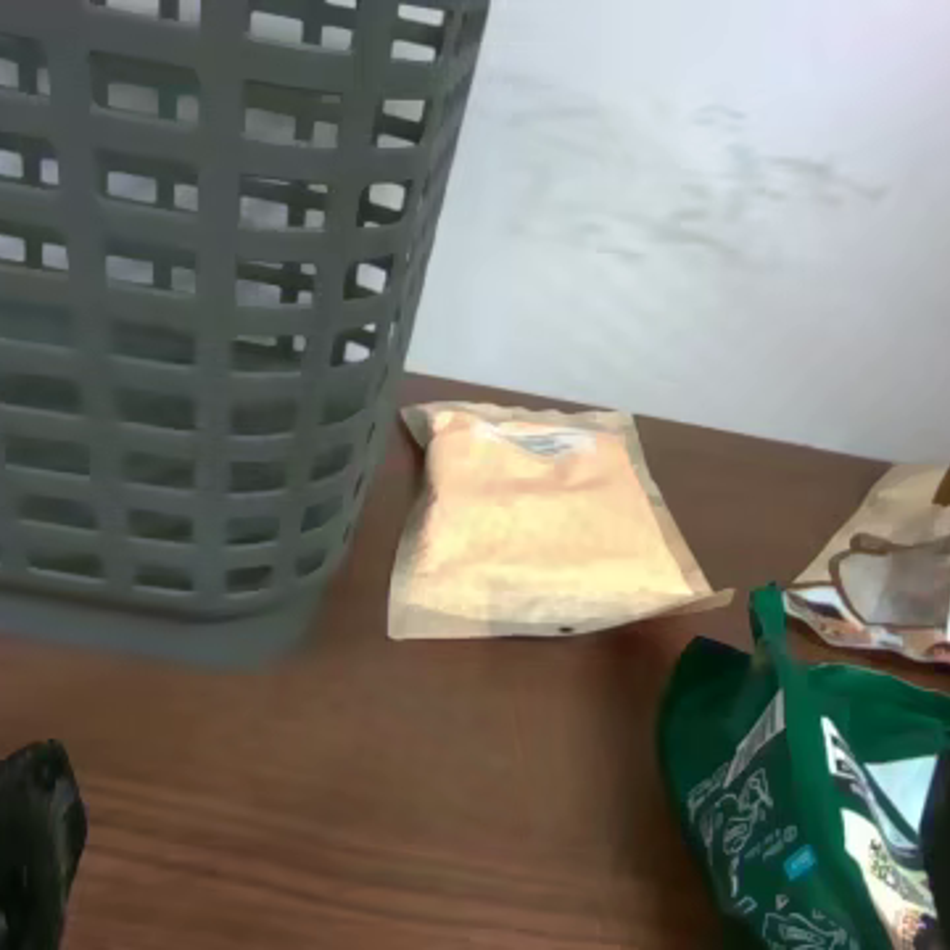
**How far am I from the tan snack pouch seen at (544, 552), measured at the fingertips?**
0.330 m

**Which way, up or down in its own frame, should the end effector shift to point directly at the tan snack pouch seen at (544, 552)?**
down

